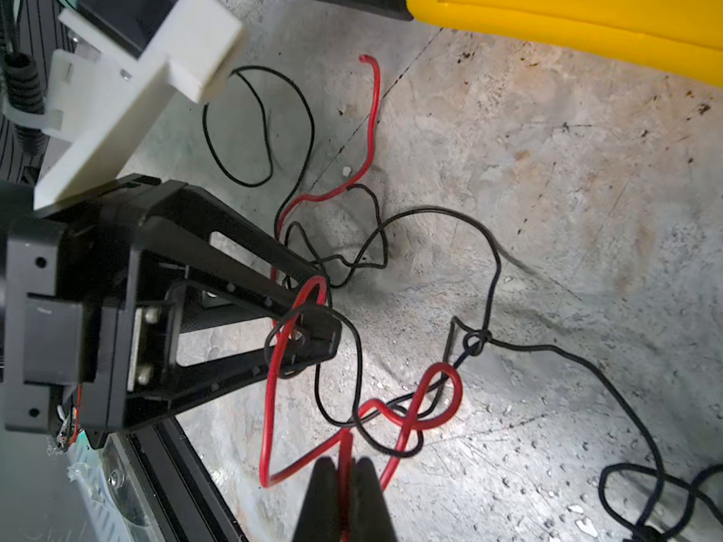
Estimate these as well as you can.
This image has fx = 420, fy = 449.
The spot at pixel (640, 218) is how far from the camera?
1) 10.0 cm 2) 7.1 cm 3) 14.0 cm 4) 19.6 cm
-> 3)
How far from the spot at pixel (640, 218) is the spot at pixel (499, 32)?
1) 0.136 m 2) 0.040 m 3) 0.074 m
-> 3)
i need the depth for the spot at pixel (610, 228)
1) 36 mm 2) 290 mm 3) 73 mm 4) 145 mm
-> 4)
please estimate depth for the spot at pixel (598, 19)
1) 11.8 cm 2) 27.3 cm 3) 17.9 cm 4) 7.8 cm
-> 1)
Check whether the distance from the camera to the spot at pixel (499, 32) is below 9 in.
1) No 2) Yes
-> 2)
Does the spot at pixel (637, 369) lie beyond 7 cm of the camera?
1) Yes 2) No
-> 1)
